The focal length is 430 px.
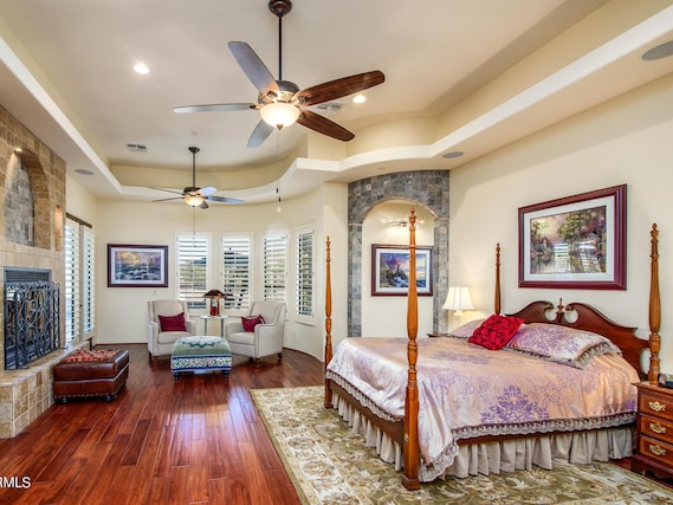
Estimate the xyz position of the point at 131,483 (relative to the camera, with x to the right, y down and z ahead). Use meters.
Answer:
(-1.41, 1.58, 2.95)

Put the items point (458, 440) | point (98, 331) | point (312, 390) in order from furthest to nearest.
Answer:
point (98, 331) → point (312, 390) → point (458, 440)

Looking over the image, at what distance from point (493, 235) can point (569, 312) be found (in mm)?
1401

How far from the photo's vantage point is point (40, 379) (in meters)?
4.28

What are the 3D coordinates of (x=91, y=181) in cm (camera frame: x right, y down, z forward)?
(-398, -115, 696)

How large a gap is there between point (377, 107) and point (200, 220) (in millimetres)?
4915

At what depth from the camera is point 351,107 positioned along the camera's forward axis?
5.49 m

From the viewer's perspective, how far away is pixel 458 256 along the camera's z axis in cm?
603

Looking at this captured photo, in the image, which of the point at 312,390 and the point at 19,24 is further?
the point at 312,390

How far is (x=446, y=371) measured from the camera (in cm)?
319

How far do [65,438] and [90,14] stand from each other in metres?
3.60

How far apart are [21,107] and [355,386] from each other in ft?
13.2

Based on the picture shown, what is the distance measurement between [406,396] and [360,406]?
87cm

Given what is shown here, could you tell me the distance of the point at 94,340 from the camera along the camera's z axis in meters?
8.04

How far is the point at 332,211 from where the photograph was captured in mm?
7012

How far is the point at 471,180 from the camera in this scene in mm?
5801

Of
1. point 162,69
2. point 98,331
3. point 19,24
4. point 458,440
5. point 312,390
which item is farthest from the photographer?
point 98,331

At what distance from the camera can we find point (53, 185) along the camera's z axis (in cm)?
541

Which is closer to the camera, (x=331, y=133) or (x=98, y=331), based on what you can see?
(x=331, y=133)

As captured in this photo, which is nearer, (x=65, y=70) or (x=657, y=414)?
(x=657, y=414)

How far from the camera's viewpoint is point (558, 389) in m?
3.28

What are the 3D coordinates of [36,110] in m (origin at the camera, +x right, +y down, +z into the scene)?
(-2.87, -1.35, 4.08)

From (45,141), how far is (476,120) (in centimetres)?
486
